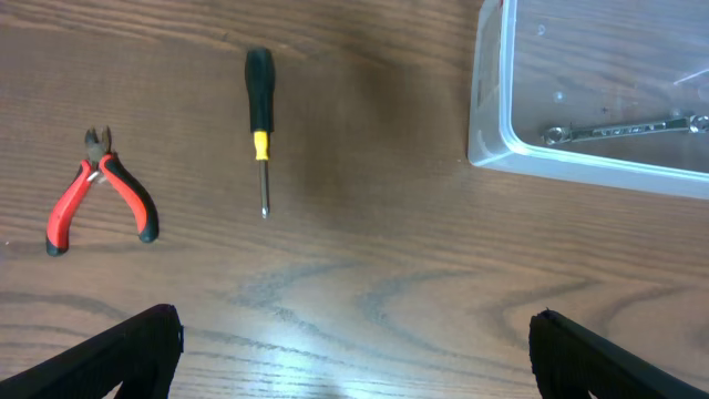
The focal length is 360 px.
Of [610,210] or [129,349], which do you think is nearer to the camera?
[129,349]

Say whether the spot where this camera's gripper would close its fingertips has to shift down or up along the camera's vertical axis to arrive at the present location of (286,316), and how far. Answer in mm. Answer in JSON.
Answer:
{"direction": "down", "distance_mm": 64}

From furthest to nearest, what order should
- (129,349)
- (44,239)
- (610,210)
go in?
1. (610,210)
2. (44,239)
3. (129,349)

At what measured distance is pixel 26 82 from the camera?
0.312m

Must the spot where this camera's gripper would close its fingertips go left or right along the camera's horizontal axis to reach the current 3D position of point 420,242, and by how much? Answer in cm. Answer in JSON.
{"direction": "right", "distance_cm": 5.7}

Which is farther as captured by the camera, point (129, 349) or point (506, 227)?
point (506, 227)

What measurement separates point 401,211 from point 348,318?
10.3 cm

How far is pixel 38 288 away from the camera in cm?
29.2

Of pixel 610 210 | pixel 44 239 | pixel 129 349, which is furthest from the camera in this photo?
pixel 610 210

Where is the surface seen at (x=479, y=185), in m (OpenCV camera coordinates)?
(0.111, -0.013, 0.328)

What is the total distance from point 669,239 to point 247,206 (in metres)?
0.391

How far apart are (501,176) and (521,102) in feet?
0.246

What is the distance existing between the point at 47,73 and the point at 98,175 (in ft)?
0.343

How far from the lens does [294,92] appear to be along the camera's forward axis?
327 millimetres

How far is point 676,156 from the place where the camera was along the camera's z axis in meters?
0.344

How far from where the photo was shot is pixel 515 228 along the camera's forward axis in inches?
12.80

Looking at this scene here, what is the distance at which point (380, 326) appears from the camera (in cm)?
30.7

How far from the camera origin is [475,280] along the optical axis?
31.7 centimetres

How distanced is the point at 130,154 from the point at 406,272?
261mm

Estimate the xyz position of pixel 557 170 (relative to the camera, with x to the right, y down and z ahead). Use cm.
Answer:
(15.7, -2.3, 28.0)

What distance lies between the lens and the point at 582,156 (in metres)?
0.237

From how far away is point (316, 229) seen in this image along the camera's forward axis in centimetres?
31.3

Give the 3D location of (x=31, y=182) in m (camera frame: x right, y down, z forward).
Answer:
(-0.276, -0.015, 0.302)

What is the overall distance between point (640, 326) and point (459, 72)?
28.5cm

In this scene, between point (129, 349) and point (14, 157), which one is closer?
point (129, 349)

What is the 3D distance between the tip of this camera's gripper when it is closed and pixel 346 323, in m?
0.222

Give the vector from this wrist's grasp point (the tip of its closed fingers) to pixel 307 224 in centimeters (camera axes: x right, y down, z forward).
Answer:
(-4.2, -1.3, 21.8)
